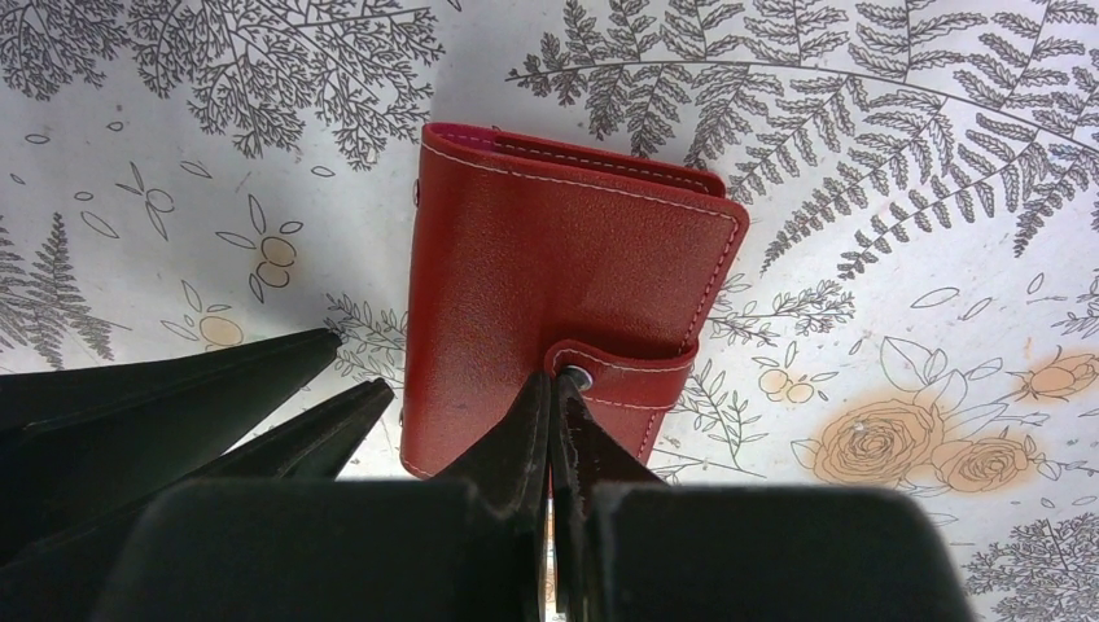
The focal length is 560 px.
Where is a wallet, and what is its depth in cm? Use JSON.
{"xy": [578, 240], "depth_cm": 13.1}
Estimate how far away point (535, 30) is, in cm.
12.3
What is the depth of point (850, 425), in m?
0.182
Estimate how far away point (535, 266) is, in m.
0.134
